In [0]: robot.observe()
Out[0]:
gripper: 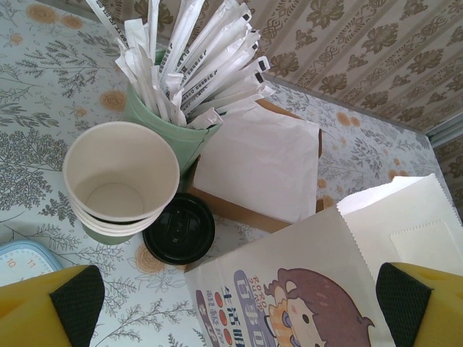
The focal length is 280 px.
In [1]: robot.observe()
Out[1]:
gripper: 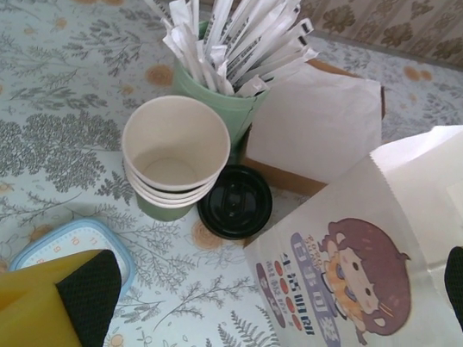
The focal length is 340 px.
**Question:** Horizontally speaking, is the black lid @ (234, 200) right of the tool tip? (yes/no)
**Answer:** no

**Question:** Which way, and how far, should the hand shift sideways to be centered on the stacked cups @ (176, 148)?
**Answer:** My estimate is 11.0 cm left.

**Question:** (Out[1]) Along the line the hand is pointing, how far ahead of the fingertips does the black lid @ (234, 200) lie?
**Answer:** 27.6 cm in the pointing direction.

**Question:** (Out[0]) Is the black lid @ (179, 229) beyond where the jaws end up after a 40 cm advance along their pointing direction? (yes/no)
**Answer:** no

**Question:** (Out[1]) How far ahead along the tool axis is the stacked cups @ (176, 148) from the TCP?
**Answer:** Around 25.3 cm to go.

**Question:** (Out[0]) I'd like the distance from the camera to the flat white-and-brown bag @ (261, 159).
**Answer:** Its depth is about 44.5 cm.

